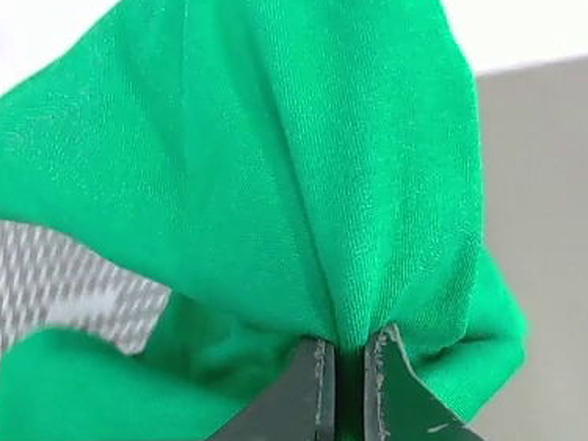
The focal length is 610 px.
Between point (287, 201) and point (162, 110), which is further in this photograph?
point (162, 110)

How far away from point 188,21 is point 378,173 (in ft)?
0.187

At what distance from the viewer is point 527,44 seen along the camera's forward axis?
0.607m

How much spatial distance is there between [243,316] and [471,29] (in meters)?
0.486

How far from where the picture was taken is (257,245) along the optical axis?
0.432 ft

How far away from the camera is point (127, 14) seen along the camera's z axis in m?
0.161

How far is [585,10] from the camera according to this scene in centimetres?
57.7

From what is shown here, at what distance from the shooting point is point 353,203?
0.413 feet

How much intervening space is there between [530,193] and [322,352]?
53.1 centimetres

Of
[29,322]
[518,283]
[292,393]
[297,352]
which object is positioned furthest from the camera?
[518,283]

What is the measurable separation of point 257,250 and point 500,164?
0.519 meters

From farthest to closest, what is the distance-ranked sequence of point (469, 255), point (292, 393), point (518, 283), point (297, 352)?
point (518, 283), point (469, 255), point (297, 352), point (292, 393)

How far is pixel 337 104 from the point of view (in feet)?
0.436

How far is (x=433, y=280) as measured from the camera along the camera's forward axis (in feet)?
0.440

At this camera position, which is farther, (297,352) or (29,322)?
(29,322)

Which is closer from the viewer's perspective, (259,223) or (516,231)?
(259,223)

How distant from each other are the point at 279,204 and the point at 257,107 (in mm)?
23

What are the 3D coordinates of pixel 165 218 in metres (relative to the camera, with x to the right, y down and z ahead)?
(-0.029, 0.000, 0.145)

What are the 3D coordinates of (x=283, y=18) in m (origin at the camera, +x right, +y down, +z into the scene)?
(-0.002, -0.044, 0.139)

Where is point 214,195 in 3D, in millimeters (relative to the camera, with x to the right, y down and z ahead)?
(-17, -5, 138)

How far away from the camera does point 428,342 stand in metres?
0.138

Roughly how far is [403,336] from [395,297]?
0.036 ft

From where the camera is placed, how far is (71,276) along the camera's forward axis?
1.635 feet
